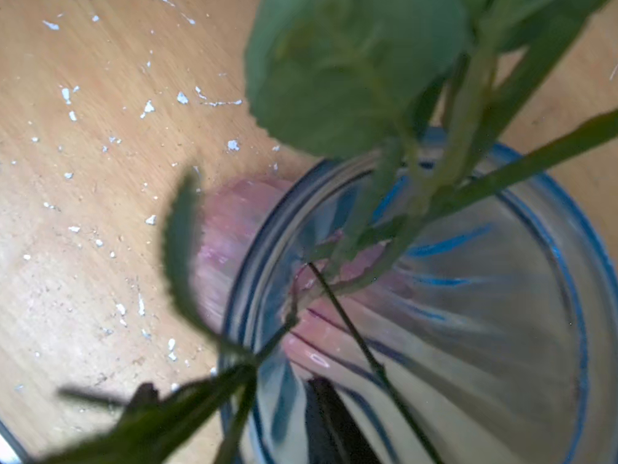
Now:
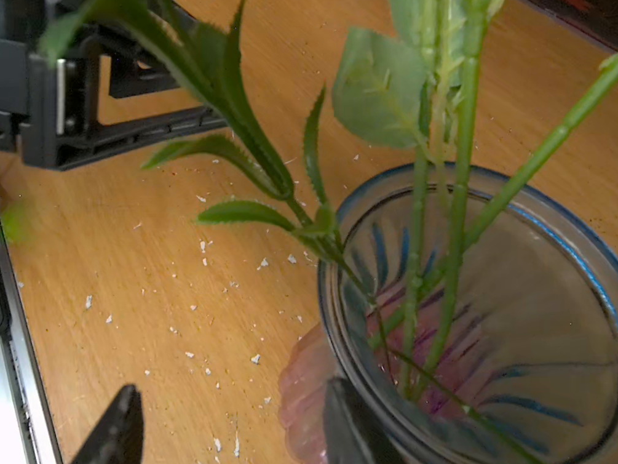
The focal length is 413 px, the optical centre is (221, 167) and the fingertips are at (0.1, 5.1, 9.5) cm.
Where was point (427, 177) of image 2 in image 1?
[393, 171]
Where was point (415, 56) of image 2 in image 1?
out of view
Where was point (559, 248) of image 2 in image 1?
[538, 231]
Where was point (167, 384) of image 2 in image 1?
[54, 264]
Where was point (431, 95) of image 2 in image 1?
[452, 74]
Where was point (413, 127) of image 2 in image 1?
[399, 117]
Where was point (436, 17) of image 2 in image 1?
out of view
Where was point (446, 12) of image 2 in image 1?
out of view
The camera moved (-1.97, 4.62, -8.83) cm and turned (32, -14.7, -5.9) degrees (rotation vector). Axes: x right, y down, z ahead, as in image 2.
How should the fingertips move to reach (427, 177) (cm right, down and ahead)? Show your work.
In image 1: (393, 171)
Lens distortion: small
With the camera's turn undone = (393, 171) rotated by (-32, 14.7, 5.9) degrees = (582, 494)
Shift in y = 494 - 177 = 317 px
Pixels from centre = 494 - 167 = 327 px
Depth = (focal length * move down - pixels from centre * move ahead) / shift = (413 * 4.62 - 327 * (-8.83)) / 317 = (1908.06 - (-2887.41)) / 317 = 4795.47 / 317 = 15.1 cm
Right of the camera = (x - centre x) * depth / focal length = (427 - 221) * 15.1 / 413 = 7.5 cm
Down from the camera = (y - centre y) * depth / focal length = (177 - 167) * 15.1 / 413 = 0.4 cm
Offset = (right, down, depth) - fingertips = (7.5, 0.4, 15.1) - (0.1, 5.1, 9.5) = (7.4, -4.7, 5.6) cm
Is that point where the fingertips would close? no
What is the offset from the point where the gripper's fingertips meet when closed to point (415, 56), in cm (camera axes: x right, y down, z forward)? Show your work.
In image 1: out of view, so can't triangulate
Depth by eye ~ 13.8 cm
Right of the camera ~ 6.5 cm
Down from the camera ~ -3.5 cm
Offset = (right, down, depth) - fingertips = (6.5, -3.5, 13.8) - (0.1, 5.1, 9.5) = (6.4, -8.6, 4.3) cm
Is that point where the fingertips would close? no
